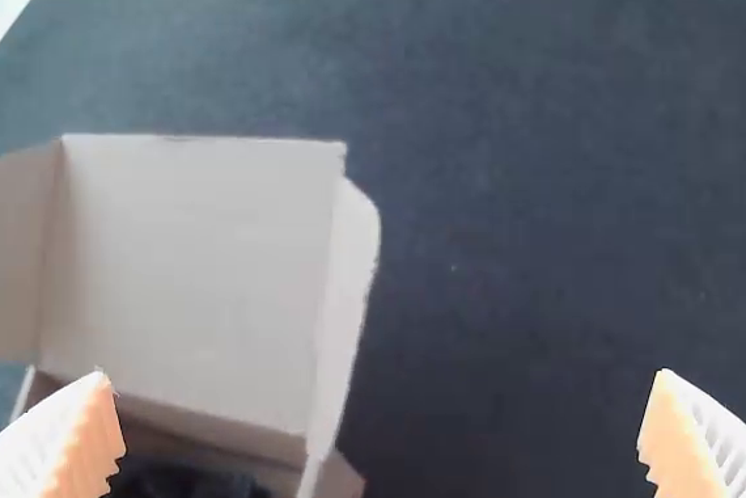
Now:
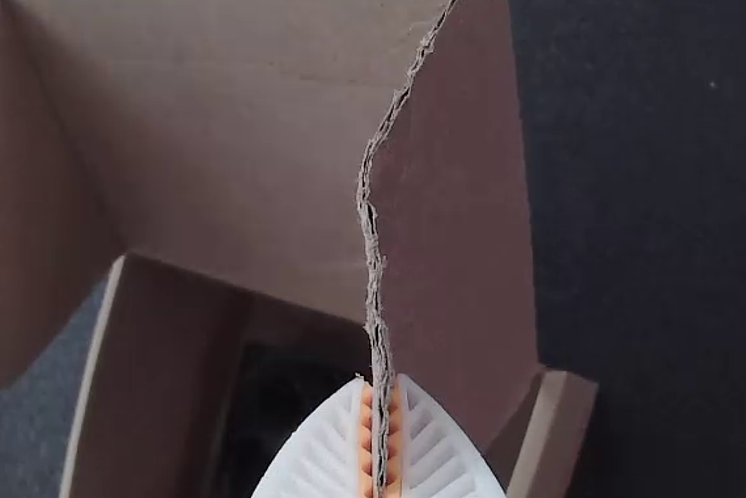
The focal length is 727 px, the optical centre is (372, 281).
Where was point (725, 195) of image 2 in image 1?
[458, 347]
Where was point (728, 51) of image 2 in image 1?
[468, 244]
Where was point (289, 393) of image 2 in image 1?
[140, 489]
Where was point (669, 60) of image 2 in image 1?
[421, 255]
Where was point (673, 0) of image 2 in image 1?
[429, 209]
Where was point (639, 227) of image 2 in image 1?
[391, 373]
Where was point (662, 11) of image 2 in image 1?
[420, 218]
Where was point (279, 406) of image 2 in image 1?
out of view
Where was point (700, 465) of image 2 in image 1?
out of view
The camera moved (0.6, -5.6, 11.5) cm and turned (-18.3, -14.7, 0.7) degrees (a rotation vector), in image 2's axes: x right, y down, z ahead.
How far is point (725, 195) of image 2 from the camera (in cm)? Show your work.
Match in image 1: (458, 347)
Lens distortion: too large to triangulate
Estimated depth ≈ 26.0 cm
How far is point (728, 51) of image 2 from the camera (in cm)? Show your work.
Match in image 1: (468, 244)
Lens distortion: too large to triangulate
Estimated depth ≈ 26.9 cm
